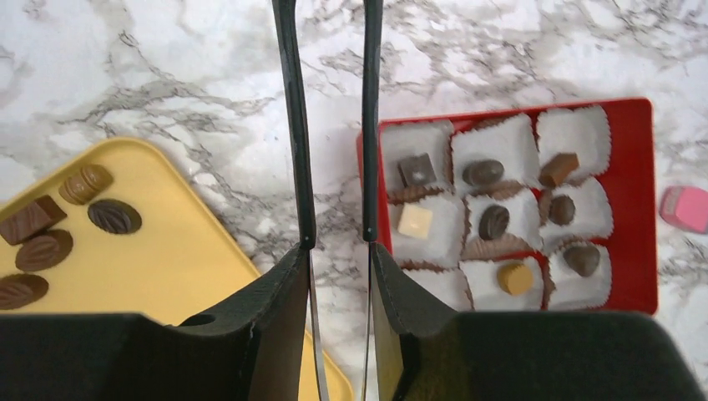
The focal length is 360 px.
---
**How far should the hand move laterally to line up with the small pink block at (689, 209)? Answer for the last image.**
36.0 cm right

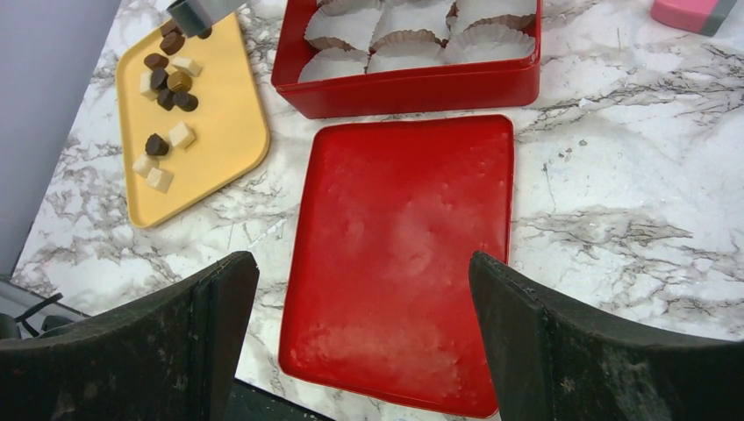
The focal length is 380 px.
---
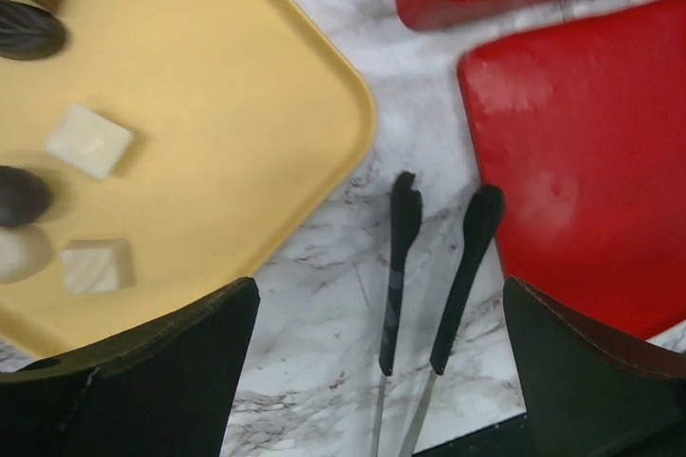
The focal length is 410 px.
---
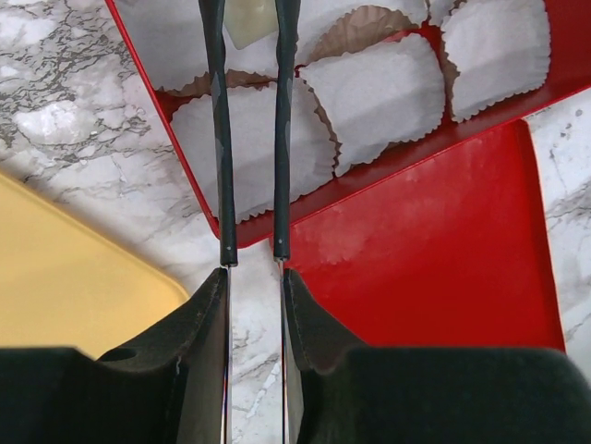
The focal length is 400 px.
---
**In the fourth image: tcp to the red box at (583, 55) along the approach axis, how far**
15.0 cm

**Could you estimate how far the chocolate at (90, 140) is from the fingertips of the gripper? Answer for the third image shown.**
15.7 cm

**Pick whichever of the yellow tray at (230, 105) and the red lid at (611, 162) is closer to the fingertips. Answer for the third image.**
the yellow tray

